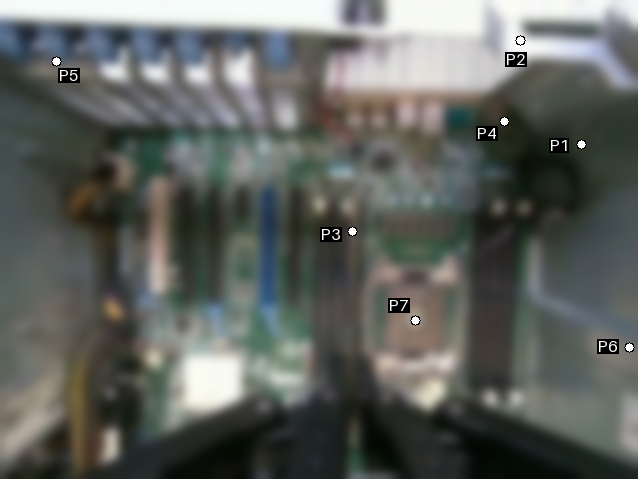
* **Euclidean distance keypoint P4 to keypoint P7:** 16.4 cm
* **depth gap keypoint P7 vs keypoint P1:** 5.7 cm
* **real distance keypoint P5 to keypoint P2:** 21.9 cm
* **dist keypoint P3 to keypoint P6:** 18.2 cm
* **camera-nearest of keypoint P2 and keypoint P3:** keypoint P2
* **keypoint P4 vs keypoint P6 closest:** keypoint P6
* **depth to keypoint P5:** 19.2 cm
